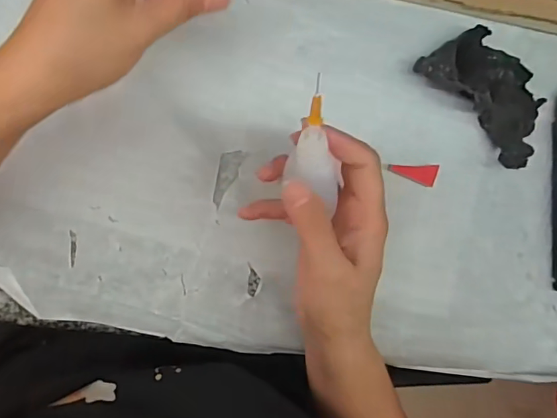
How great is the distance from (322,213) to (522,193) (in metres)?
0.194

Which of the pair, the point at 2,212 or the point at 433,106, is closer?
the point at 2,212

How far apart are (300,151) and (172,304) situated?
139 mm

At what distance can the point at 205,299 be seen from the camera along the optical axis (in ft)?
1.033

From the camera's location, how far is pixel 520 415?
139.9 centimetres

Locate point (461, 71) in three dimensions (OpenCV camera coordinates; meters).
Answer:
(0.127, -0.096, 0.333)

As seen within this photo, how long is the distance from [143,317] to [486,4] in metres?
0.315

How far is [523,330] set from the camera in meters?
0.365

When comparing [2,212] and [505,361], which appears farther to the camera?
[505,361]

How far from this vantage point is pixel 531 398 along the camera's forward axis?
1.356 metres

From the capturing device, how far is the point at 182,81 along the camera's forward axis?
308mm

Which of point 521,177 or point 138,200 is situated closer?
point 138,200

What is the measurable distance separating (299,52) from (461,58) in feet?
0.372

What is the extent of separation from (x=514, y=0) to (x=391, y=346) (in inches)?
10.10

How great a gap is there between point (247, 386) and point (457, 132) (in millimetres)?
227

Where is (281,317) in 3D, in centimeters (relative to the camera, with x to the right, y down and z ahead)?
(0.2, 7.3, 32.4)

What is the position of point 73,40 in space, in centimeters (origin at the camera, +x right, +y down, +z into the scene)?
(-8.6, -7.1, 19.0)

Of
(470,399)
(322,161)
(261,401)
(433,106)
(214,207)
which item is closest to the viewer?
(322,161)

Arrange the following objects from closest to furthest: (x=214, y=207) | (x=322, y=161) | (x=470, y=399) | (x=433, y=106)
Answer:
(x=322, y=161) → (x=214, y=207) → (x=433, y=106) → (x=470, y=399)

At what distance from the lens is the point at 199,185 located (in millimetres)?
309

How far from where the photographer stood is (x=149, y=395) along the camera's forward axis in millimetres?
277

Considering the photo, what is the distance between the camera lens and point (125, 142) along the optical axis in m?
0.300

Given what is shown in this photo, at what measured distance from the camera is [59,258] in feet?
0.972
